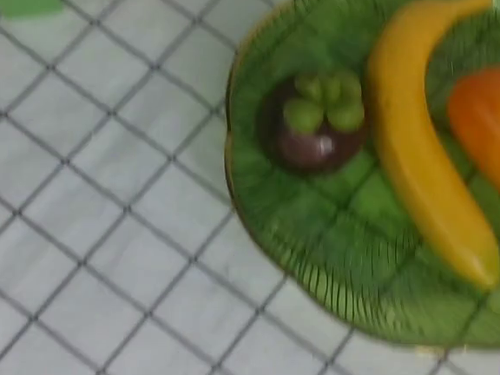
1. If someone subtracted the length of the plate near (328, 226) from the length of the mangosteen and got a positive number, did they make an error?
yes
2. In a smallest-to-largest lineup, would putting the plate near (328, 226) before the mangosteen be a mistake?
yes
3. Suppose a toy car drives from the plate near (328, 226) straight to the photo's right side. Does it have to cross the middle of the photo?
no
